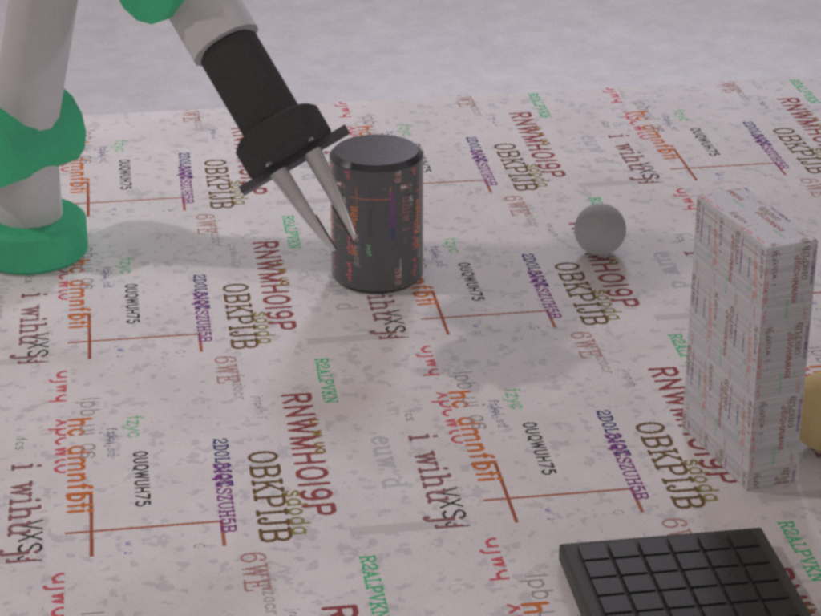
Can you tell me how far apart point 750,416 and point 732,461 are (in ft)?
0.154

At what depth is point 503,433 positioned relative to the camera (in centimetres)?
140.2

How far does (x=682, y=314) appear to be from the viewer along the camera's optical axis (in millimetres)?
1571

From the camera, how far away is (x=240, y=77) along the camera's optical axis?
55.95 inches

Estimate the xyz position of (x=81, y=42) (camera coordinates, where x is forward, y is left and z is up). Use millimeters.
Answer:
(4132, 674, 542)

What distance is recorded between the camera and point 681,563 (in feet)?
4.016

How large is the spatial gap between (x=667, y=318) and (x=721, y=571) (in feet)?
1.241

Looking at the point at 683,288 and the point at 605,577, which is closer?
the point at 605,577

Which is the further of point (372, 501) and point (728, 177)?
point (728, 177)

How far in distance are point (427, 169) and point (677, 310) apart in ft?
1.151

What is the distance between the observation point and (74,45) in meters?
4.118

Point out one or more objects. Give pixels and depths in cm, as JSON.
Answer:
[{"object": "ball", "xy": [600, 228], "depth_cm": 164.3}, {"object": "can", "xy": [378, 213], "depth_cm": 156.9}]

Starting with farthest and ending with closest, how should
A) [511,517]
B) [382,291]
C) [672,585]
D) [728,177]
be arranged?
[728,177], [382,291], [511,517], [672,585]

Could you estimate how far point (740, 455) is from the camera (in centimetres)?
133.2

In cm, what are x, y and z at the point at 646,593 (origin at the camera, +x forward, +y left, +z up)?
(119.5, -14.0, -16.9)

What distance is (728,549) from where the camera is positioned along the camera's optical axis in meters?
1.241

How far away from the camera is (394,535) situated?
4.215ft

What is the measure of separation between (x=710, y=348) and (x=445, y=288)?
31.9cm
